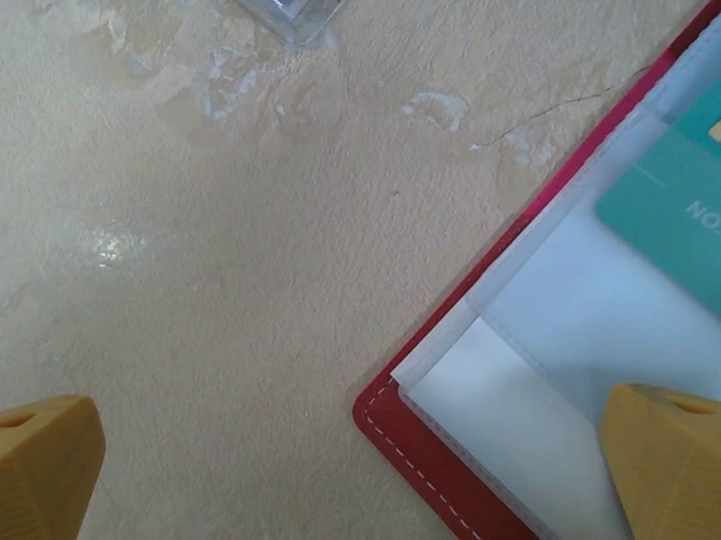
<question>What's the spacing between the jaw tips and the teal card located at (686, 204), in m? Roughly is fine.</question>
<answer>0.08 meters</answer>
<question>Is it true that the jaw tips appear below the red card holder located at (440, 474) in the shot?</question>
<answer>No</answer>
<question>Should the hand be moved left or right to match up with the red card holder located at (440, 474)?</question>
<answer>Right</answer>
